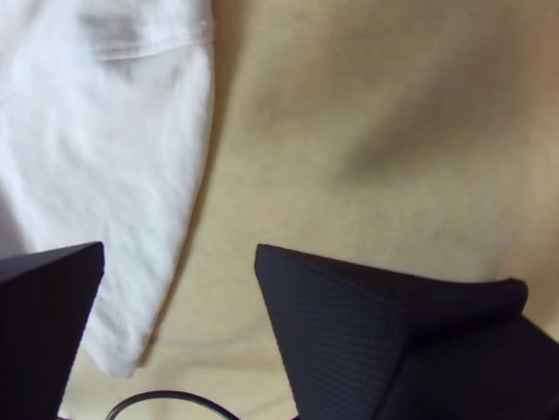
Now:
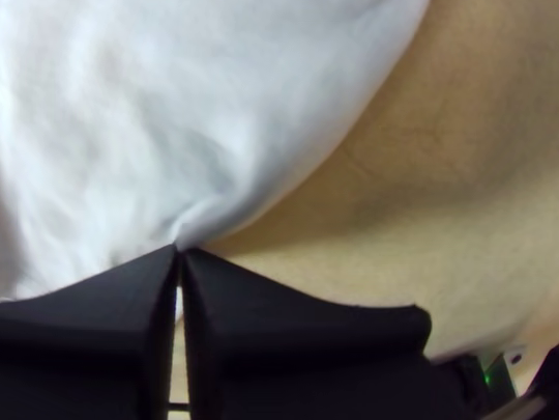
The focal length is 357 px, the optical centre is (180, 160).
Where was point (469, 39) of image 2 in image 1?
[274, 63]
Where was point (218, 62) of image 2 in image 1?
[116, 135]
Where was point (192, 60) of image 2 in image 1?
[103, 137]
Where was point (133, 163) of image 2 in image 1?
[91, 205]
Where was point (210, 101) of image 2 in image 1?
[118, 158]
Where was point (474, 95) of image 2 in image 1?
[295, 101]
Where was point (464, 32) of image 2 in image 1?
[268, 60]
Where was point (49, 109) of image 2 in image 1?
[40, 181]
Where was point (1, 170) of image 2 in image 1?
[22, 227]
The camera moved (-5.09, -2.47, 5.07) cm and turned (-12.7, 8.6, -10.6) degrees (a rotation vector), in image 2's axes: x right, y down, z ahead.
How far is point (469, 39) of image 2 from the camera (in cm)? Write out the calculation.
Match in image 1: (274, 63)
Lens distortion: too large to triangulate
Depth ≈ 6.5 cm
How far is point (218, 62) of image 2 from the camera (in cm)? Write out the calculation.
Match in image 1: (116, 135)
Lens distortion: small
Corrected for the turn = (116, 135) rotated by (12.7, -8.6, 10.6) degrees = (68, 33)
Parallax in x = 68 - 218 = -150 px
Pixels from centre = 68 - 180 = -112 px
Depth = (focal length · move right - pixels from centre · move ahead) / parallax = (357 · (-5.09) - (-112) · 5.07) / (-150) = (-1817.13 - (-567.84)) / (-150) = -1249.29 / (-150) = 8.3 cm
